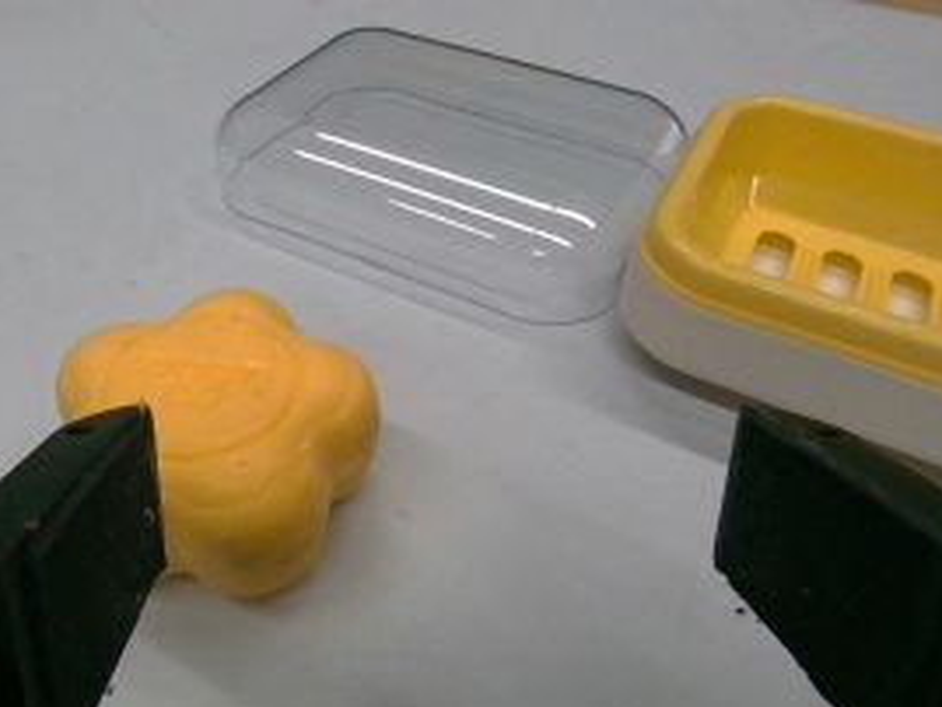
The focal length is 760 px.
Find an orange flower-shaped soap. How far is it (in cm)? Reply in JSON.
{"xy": [229, 428], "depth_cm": 13.4}
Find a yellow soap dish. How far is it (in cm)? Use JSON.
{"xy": [894, 264], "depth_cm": 20.4}
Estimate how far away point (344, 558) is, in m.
0.156
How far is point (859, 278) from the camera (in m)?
0.206
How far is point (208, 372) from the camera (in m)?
0.142
